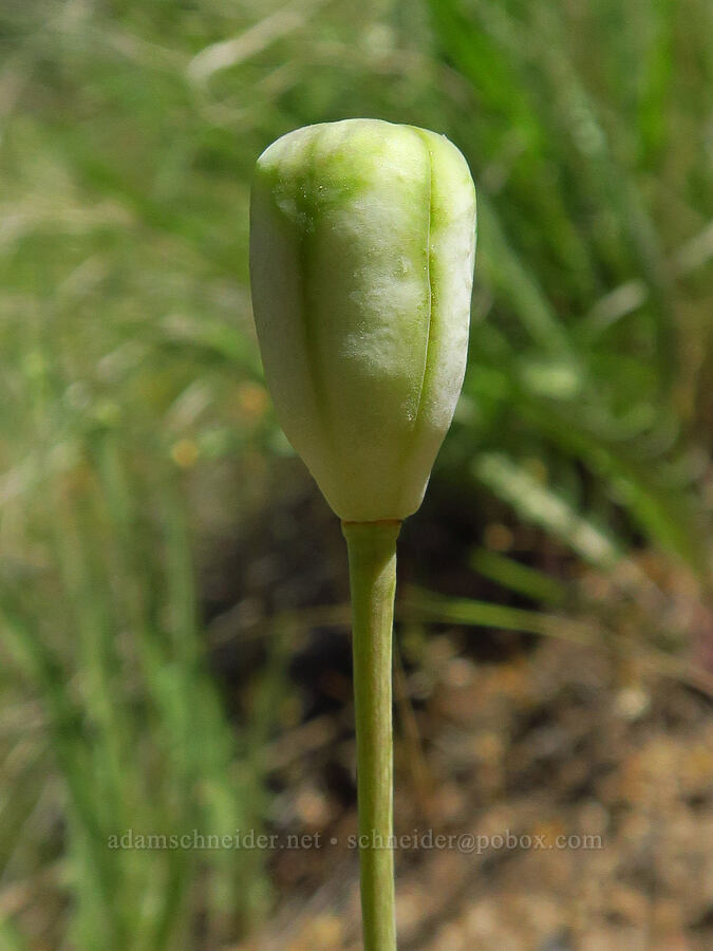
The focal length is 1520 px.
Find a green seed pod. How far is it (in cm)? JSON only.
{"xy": [364, 303], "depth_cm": 8.3}
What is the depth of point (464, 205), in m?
0.084
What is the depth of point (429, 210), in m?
0.083
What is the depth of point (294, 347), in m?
0.084
